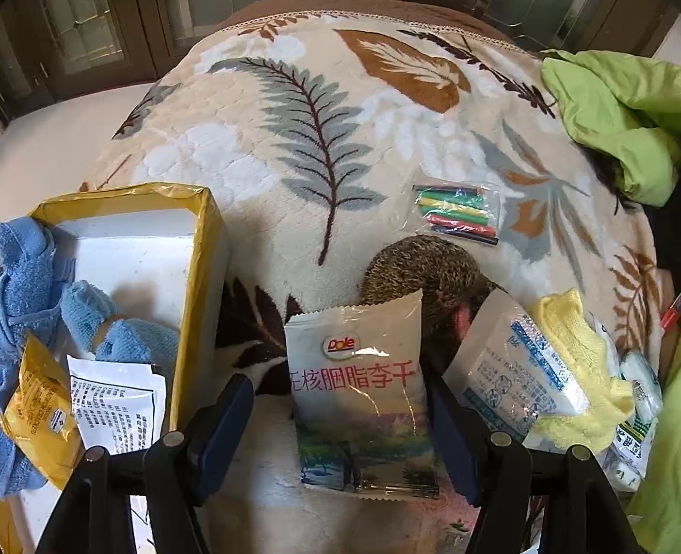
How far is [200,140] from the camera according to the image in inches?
7.05

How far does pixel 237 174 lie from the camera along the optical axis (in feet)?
0.56

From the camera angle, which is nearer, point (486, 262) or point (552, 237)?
point (486, 262)

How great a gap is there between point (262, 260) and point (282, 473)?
109mm

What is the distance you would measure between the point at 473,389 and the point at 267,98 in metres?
0.23

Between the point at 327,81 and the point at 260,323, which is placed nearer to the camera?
the point at 260,323

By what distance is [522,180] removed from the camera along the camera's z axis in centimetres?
20.4

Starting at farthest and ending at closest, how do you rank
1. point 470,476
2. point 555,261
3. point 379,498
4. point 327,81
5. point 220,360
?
point 327,81, point 555,261, point 220,360, point 379,498, point 470,476

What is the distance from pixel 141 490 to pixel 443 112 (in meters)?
0.29

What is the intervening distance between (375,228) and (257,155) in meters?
0.09

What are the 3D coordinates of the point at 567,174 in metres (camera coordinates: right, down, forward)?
(0.227, -0.108, 0.225)

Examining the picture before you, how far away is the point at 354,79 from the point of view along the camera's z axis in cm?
21.6

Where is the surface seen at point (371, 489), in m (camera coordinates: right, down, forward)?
(0.013, 0.089, 0.103)

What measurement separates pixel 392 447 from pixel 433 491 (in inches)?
1.04

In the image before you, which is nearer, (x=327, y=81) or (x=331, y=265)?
(x=331, y=265)

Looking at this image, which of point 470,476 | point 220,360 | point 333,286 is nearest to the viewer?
point 470,476

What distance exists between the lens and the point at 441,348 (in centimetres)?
12.1

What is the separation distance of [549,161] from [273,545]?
36.8cm

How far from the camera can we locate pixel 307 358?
0.12 meters

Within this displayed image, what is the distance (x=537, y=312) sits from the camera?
0.345 ft

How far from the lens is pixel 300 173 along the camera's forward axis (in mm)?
176

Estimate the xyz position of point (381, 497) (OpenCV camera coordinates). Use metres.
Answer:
(0.018, 0.092, 0.100)

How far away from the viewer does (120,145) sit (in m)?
0.18
